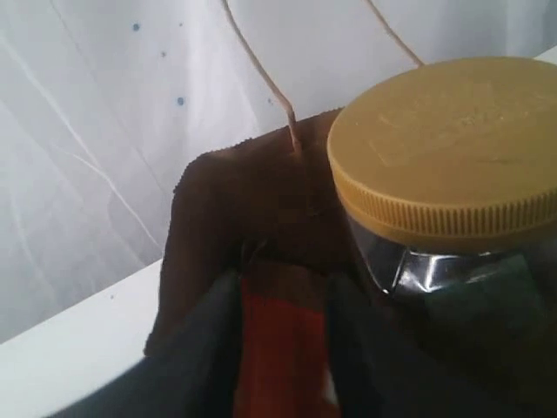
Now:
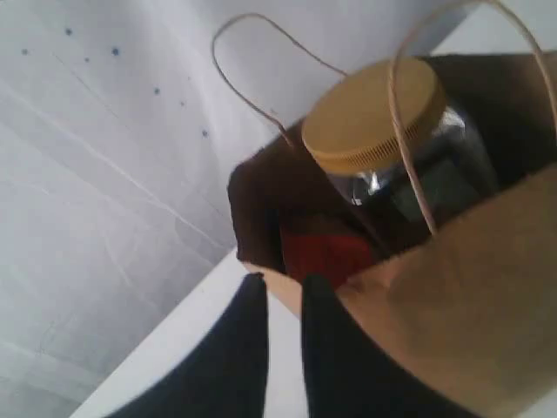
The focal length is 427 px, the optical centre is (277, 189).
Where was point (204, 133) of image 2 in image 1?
[180, 101]
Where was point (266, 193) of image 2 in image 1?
[234, 213]
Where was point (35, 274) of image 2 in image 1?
out of view
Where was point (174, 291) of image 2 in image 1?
[83, 280]
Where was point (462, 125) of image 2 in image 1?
out of view
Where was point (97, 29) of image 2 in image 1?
out of view
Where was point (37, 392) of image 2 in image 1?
out of view
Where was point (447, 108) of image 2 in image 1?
out of view
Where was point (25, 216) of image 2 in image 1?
out of view
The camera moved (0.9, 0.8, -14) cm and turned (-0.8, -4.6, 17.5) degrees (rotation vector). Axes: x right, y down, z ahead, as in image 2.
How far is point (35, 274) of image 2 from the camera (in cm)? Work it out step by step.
Match in image 1: out of view, so can't triangulate
Depth by eye ≈ 67.5 cm
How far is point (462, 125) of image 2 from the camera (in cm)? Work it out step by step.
Match in image 1: out of view, so can't triangulate
Depth by eye ≈ 27.5 cm
